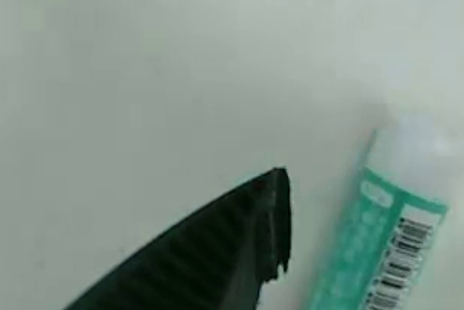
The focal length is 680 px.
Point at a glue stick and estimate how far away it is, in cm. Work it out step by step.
Location: (388, 227)
Edges: (322, 273), (404, 308)
Size in the image = √((404 - 322)² + (308 - 273)²) = 89 px
True size ≈ 1.9 cm
Distance = focal length · true size / size in the image = 680 · 1.9 / 89 = 14.5 cm
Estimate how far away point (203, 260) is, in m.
0.11
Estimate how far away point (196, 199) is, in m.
0.17
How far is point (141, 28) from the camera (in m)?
0.18
